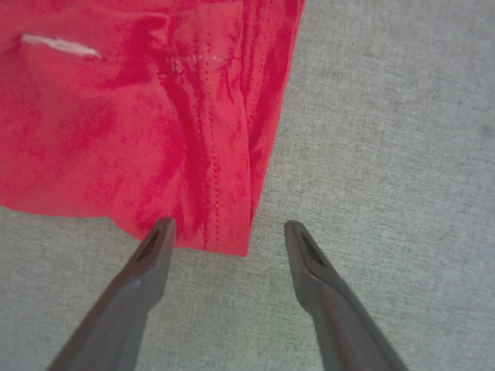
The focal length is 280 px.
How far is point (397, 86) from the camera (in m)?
0.114
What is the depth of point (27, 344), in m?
0.125
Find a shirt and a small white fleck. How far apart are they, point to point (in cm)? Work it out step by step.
Shirt: at (84, 123), depth ≈ 11.2 cm
Small white fleck: at (59, 45), depth ≈ 10.8 cm
Offset in the image plane ≈ 3.1 cm
Depth offset = 11.2 - 10.8 = 0.4 cm
Straight-line distance = sqrt(offset in the image plane^2 + depth offset^2) = sqrt(3.1^2 + 0.4^2) = 3.1 cm
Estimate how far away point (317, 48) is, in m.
0.113
